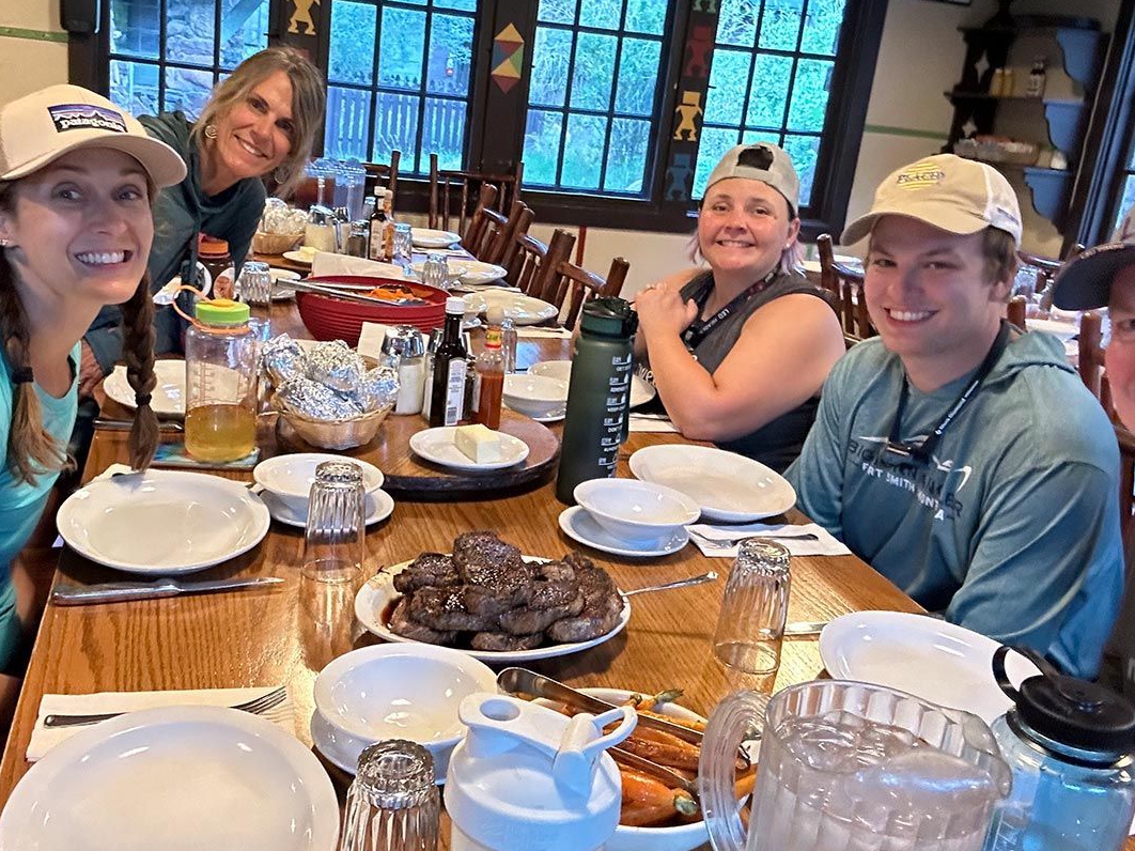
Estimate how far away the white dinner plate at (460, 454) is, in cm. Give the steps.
Edges: (410, 448), (528, 448)
True size ≈ 20.3 cm
Size in pixels = 528 - 410 = 118 px
Focal length ≈ 1040 px
Depth = focal length × true size / size in pixels = 1040 × 20.3 / 118 = 178.9 cm
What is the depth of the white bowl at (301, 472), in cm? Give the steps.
Edges: (255, 481), (378, 469)
True size ≈ 19.0 cm
Size in pixels = √((378 - 255)² + (481 - 469)²) = 124 px
Depth = focal length × true size / size in pixels = 1040 × 19.0 / 124 = 159.4 cm
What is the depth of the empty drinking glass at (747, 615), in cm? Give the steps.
Edges: (762, 536), (737, 690)
True size ≈ 18.3 cm
Size in pixels = √((762 - 737)² + (690 - 536)²) = 156 px
Depth = focal length × true size / size in pixels = 1040 × 18.3 / 156 = 122.0 cm
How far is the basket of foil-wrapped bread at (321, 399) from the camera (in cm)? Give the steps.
Edges: (267, 381), (397, 381)
True size ≈ 22.3 cm
Size in pixels = 397 - 267 = 130 px
Depth = focal length × true size / size in pixels = 1040 × 22.3 / 130 = 178.4 cm
